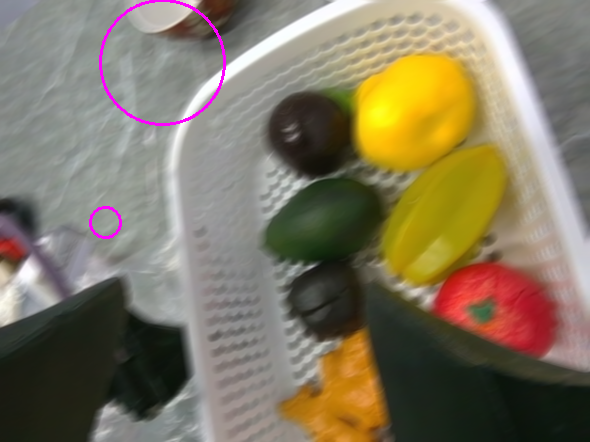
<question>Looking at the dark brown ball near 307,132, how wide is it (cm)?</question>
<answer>6.0</answer>
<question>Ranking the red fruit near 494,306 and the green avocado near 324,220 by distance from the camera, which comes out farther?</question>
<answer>green avocado</answer>
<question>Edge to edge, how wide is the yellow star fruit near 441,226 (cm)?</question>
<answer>5.8</answer>
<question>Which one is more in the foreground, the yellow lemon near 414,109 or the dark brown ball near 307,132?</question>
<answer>yellow lemon</answer>
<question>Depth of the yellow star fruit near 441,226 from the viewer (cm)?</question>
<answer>24.4</answer>
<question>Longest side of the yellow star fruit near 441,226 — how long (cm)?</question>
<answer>9.9</answer>
